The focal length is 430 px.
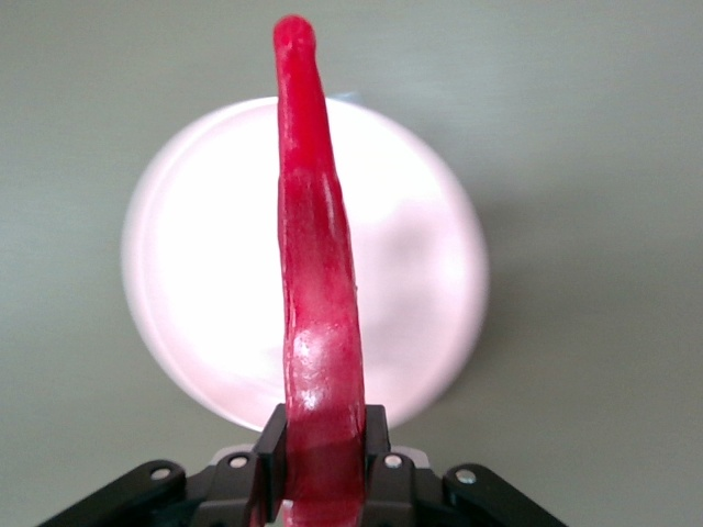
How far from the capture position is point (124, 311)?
27.9cm

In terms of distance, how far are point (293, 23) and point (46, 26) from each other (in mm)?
212

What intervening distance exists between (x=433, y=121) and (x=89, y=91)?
0.202 meters

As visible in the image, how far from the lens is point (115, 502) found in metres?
0.098

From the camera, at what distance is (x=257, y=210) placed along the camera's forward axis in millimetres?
243

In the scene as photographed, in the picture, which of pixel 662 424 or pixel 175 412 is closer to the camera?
pixel 662 424

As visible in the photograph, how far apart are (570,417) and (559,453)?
2.6cm

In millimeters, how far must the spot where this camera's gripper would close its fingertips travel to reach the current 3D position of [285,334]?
56

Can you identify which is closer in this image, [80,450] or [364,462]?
[364,462]

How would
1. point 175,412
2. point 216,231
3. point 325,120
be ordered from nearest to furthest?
point 325,120 → point 216,231 → point 175,412

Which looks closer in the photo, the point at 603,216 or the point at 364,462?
the point at 364,462

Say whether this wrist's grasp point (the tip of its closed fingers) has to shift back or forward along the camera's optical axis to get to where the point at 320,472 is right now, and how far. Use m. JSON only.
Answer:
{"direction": "back", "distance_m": 0.040}

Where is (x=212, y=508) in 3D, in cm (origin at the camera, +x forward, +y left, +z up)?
(9.0, 3.0, -5.1)

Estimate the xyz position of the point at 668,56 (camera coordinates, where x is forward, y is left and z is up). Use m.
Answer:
(0.210, -0.156, 0.105)

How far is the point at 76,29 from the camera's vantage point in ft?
0.795

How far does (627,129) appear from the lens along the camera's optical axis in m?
0.219

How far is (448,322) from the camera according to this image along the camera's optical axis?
23.7 centimetres

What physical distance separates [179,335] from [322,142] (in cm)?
17.9

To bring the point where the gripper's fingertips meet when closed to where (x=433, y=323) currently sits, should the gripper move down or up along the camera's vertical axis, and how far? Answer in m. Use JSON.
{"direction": "up", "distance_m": 0.031}

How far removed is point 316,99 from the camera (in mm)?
125

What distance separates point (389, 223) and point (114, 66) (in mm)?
183

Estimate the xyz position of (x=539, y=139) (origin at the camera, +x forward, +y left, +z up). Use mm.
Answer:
(225, -99, 68)

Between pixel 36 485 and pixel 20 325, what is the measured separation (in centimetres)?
13.0

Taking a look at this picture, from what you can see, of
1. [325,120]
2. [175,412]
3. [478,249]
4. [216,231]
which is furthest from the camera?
[175,412]

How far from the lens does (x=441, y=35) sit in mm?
220

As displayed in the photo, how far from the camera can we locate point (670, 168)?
0.221m

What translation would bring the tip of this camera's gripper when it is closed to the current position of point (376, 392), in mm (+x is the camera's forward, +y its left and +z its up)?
(91, -23, -12)
